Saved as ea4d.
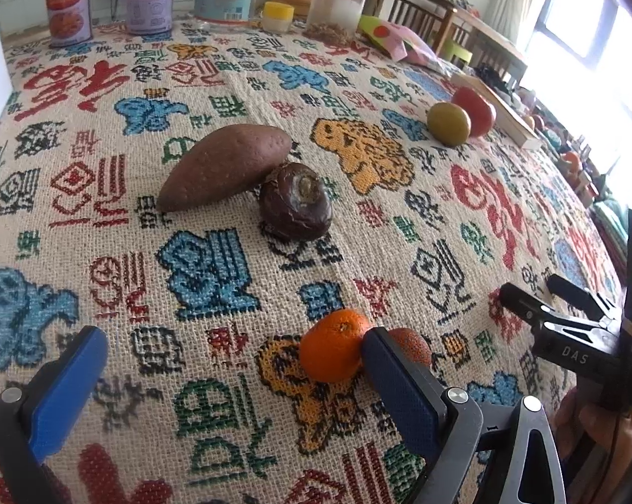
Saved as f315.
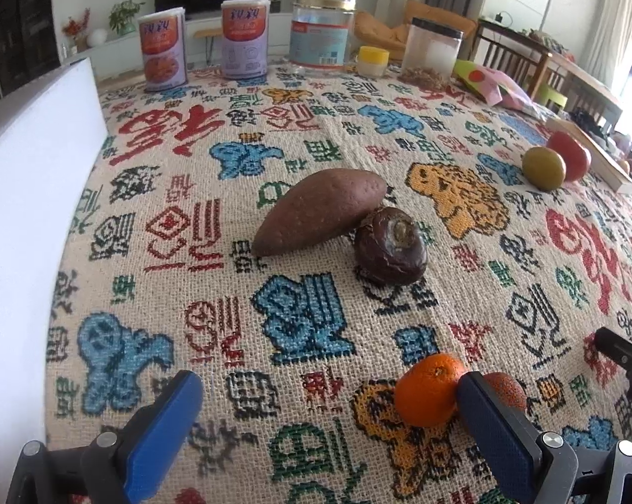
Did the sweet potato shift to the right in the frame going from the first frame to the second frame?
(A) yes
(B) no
(A)

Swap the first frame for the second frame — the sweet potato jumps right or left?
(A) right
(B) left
(A)

